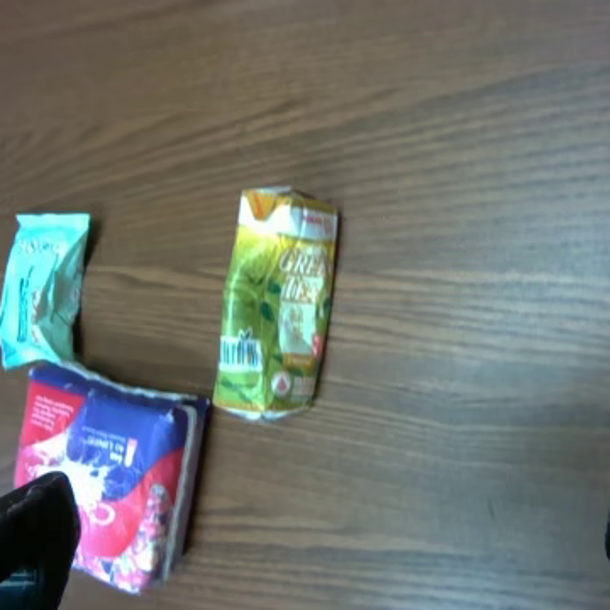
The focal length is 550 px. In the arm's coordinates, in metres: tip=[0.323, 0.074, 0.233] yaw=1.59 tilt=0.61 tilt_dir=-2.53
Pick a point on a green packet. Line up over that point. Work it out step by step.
Green packet: at (278, 288)
Spot straight below the gripper: (491, 389)
Gap right in the picture ≈ -0.120 m
Gap up in the picture ≈ 0.059 m
Picture right, in the arm's axes = (cos(yaw), sin(yaw)) = (cos(1.59), sin(1.59)) = (-0.019, 1.000)
Picture up, in the arm's axes = (-sin(yaw), cos(yaw)) = (-1.000, -0.019)
Move = gap right * picture right + gap up * picture up = -0.120 * (-0.019, 1.000) + 0.059 * (-1.000, -0.019) = (-0.057, -0.121) m
New position = tip + move = (0.323, 0.074) + (-0.057, -0.121) = (0.266, -0.047) m
Length of the move = sqrt((-0.057)^2 + (-0.121)^2) = 0.134 m
Lined up before the move (within 0.02 m)? 0.134 >= 0.02, so no
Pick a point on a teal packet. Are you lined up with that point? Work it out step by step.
Teal packet: at (44, 271)
Spot straight below the gripper: (491, 389)
Gap right in the picture ≈ -0.334 m
Gap up in the picture ≈ 0.079 m
Picture right, in the arm's axes = (cos(yaw), sin(yaw)) = (cos(1.59), sin(1.59)) = (-0.019, 1.000)
Picture up, in the arm's axes = (-sin(yaw), cos(yaw)) = (-1.000, -0.019)
Move = gap right * picture right + gap up * picture up = -0.334 * (-0.019, 1.000) + 0.079 * (-1.000, -0.019) = (-0.073, -0.336) m
New position = tip + move = (0.323, 0.074) + (-0.073, -0.336) = (0.250, -0.262) m
Length of the move = sqrt((-0.073)^2 + (-0.336)^2) = 0.344 m
Lined up (within 0.02 m)? 0.344 >= 0.02, so no
